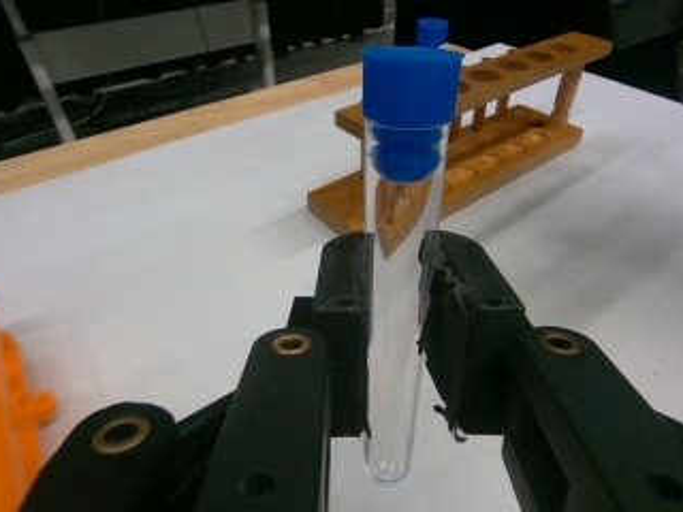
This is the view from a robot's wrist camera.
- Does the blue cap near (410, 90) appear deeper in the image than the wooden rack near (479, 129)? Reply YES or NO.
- NO
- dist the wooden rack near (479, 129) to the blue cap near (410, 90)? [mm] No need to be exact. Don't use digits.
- three hundred forty-six millimetres
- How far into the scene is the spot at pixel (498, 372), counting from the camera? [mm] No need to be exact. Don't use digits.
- seventy-six millimetres
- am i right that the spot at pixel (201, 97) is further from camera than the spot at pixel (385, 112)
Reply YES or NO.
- YES
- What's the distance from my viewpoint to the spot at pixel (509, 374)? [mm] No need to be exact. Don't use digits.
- seventy-five millimetres
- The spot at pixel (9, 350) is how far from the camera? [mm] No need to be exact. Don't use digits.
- two hundred nineteen millimetres
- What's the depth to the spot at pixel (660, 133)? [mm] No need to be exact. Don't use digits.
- four hundred thirteen millimetres
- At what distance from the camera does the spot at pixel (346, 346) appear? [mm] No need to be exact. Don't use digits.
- eighty millimetres
